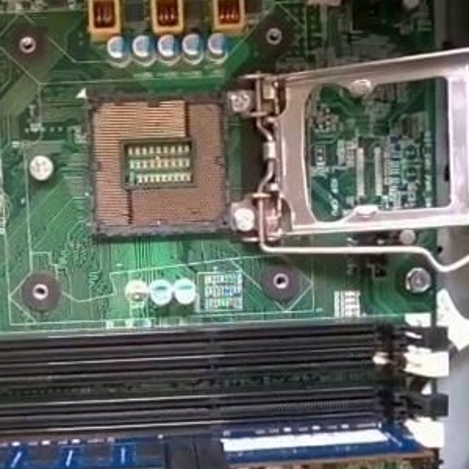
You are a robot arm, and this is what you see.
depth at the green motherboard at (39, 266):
192 mm
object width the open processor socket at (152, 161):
40 mm
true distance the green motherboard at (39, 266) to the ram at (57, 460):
59 mm
